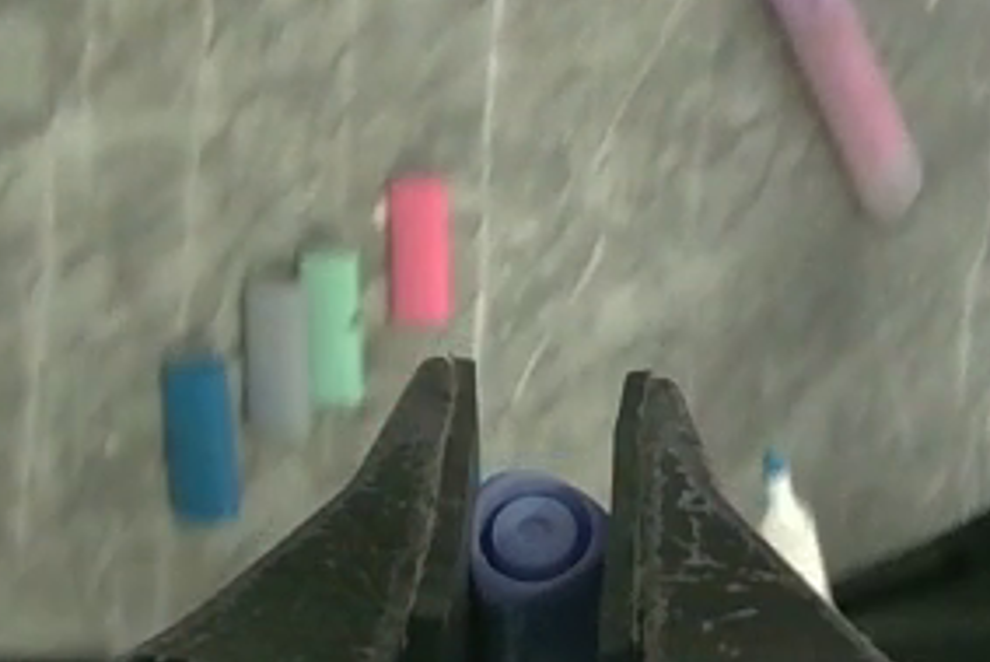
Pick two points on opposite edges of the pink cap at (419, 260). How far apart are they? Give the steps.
Actual size ≈ 3.2 cm
Edge pixels: (417, 176), (422, 326)
Size in pixels = √((422 − 417)² + (326 − 176)²) = 150 px
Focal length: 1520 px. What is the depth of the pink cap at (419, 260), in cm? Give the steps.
Depth = focal length × actual size ÷ size in pixels = 1520 × 3.2 ÷ 150 = 32.4 cm
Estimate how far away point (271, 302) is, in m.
0.294
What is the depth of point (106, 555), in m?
0.278
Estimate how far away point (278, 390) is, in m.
0.296
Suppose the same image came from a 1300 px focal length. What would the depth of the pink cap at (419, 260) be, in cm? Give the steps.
Depth = focal length × actual size ÷ size in pixels = 1300 × 3.2 ÷ 150 = 27.7 cm
